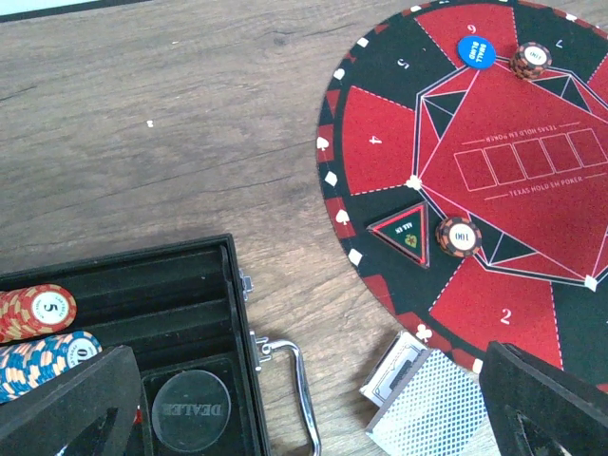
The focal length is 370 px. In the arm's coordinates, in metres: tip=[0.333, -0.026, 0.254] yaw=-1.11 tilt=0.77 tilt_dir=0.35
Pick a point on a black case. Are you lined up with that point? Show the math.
Black case: pixel (190, 304)
Spot straight below the gripper: (283, 362)
Offset right in the image: about -0.081 m
Offset up in the image: about 0.049 m
Image right, in the arm's axes = (cos(yaw), sin(yaw)) = (cos(-1.11), sin(-1.11)) = (0.445, -0.896)
Image up, in the arm's axes = (-sin(yaw), cos(yaw)) = (0.896, 0.445)
Move = offset right * image right + offset up * image up = -0.081 * (0.445, -0.896) + 0.049 * (0.896, 0.445) = (0.008, 0.094) m
Goal = tip + move = (0.333, -0.026) + (0.008, 0.094) = (0.341, 0.068) m
Distance to move = sqrt(0.008^2 + 0.094^2) = 0.094 m
Lined up (within 0.02 m)? 0.094 >= 0.02, so no
